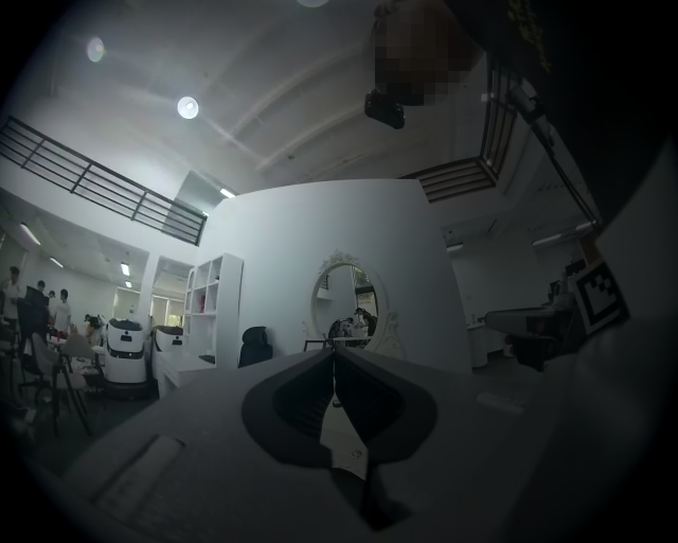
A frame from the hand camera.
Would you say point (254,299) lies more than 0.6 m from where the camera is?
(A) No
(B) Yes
(B)
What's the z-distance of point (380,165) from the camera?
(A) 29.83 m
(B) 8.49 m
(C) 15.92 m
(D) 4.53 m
(D)
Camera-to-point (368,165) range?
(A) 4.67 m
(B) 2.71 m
(A)
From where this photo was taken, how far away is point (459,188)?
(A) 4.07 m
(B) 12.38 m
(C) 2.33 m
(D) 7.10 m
(C)
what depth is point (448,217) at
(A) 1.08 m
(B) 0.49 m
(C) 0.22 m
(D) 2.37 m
(D)
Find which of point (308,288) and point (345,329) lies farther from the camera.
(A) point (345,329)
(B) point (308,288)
(B)
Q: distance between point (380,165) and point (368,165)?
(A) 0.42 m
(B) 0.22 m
(A)
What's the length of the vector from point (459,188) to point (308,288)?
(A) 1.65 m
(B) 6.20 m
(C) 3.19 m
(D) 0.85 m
(C)
